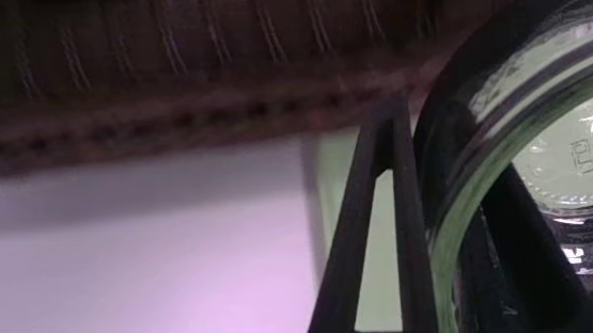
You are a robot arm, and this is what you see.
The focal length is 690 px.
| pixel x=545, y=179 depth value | 124 mm. |
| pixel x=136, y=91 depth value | 300 mm. |
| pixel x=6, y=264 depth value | 317 mm. |
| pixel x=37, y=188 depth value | 320 mm. |
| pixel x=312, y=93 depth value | 206 mm. |
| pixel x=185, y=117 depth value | 214 mm. |
